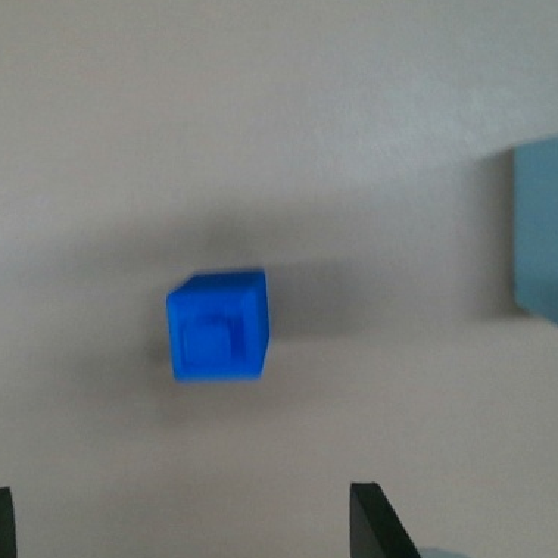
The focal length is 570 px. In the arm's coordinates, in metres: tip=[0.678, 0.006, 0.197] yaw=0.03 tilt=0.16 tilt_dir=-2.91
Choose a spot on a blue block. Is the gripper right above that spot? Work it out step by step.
Blue block: at (218, 326)
Spot straight below the gripper: (245, 354)
Gap right in the image ≈ -0.014 m
Gap up in the image ≈ 0.013 m
Image right, in the arm's axes = (cos(yaw), sin(yaw)) = (cos(0.03), sin(0.03)) = (1.000, 0.030)
Image up, in the arm's axes = (-sin(yaw), cos(yaw)) = (-0.030, 1.000)
Move = gap right × image right + gap up × image up = -0.014 × (1.000, 0.030) + 0.013 × (-0.030, 1.000) = (-0.014, 0.013) m
New position = tip + move = (0.678, 0.006) + (-0.014, 0.013) = (0.664, 0.019) m
Distance to move = √((-0.014)² + 0.013²) = 0.019 m
Lined up (within 0.02 m)? 0.019 < 0.02, so yes
